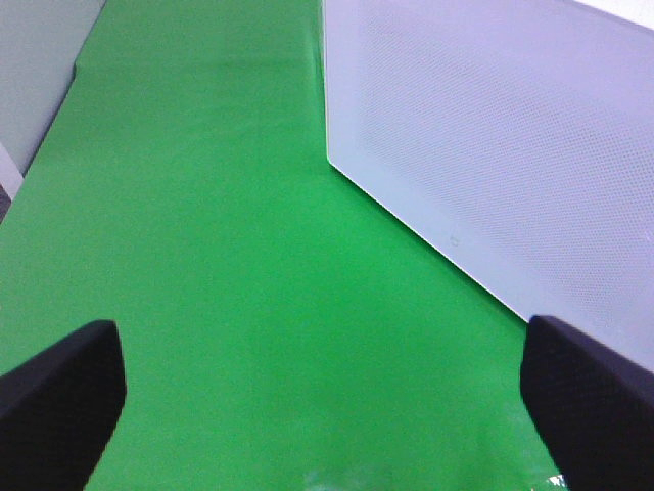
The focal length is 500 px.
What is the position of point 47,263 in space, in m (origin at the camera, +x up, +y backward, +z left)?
(-0.037, -0.474, 0.258)

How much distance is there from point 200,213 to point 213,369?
0.564ft

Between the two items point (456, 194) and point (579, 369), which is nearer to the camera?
point (579, 369)

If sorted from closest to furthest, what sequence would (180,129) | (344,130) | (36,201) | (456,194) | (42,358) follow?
(42,358) < (456,194) < (344,130) < (36,201) < (180,129)

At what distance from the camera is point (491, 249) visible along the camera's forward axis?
0.398 meters

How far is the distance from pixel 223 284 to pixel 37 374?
36.6 centimetres

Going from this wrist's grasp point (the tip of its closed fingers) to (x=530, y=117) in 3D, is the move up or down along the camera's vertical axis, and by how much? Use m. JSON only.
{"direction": "up", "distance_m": 0.096}

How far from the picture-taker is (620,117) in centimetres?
26.3

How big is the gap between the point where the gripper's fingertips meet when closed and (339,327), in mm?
306

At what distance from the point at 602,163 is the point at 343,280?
234 mm

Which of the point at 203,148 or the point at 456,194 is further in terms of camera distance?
the point at 203,148

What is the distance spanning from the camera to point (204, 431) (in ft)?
1.214

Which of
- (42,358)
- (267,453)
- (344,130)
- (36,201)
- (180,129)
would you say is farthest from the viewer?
(180,129)

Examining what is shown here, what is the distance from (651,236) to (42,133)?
0.626 meters

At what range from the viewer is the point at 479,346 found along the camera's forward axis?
0.406m

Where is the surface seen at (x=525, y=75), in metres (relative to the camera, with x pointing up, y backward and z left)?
(0.086, -0.297, -0.117)

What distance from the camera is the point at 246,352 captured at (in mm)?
410

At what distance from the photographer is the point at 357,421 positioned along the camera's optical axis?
370 mm

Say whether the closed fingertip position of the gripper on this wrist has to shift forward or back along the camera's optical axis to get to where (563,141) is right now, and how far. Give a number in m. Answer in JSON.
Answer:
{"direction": "forward", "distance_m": 0.177}

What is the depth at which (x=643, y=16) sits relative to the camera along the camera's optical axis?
233mm

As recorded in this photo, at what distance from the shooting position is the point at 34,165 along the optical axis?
568 millimetres

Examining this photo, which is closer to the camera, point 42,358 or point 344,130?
point 42,358

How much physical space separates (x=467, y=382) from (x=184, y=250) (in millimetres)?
277

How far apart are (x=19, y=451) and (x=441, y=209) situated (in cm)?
37.5

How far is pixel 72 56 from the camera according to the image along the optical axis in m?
0.697

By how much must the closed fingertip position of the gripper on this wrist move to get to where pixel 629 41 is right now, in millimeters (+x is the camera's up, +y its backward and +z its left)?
(118, -120, -144)

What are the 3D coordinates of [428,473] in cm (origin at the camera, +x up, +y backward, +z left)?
(-17.0, -34.6, -7.1)
